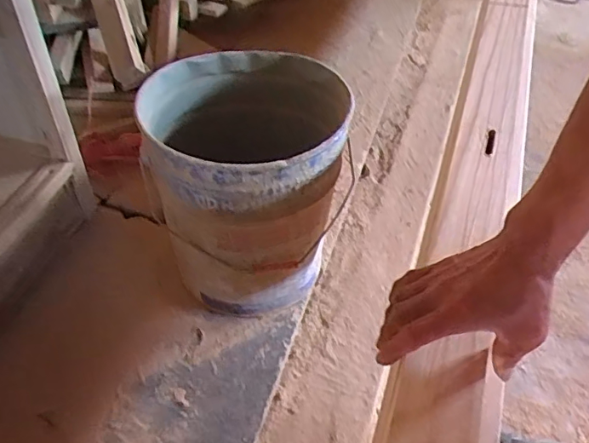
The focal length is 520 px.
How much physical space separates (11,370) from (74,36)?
0.815 m

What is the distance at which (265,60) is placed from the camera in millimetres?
809

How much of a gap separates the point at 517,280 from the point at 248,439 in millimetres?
515

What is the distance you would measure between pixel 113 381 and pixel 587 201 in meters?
0.706

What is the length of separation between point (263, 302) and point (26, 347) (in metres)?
0.370

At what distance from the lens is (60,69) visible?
1252 millimetres

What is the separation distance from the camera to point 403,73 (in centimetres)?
149.6

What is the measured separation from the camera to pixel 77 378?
79.0 cm

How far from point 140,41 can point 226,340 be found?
86.7 cm

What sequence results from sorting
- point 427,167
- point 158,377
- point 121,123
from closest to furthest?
point 158,377
point 121,123
point 427,167

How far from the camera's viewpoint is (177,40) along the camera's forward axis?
139.0 centimetres

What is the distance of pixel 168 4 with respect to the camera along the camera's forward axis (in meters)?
1.355

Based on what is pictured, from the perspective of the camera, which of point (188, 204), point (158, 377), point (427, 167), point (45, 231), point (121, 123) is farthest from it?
point (427, 167)

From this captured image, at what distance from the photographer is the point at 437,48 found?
162.8 cm

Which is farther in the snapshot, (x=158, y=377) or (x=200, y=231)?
(x=158, y=377)

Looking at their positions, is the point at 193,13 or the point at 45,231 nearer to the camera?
the point at 45,231

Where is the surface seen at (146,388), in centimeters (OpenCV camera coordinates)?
(-23.3, 26.3, 81.4)

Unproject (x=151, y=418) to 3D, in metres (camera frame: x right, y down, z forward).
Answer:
(-0.218, 0.299, 0.785)

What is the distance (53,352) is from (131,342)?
0.380 feet

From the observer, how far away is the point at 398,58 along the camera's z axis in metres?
1.522

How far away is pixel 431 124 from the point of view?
1.368m

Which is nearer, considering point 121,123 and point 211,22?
point 121,123

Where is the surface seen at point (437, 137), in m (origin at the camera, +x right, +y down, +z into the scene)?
(0.374, -0.220, 1.356)
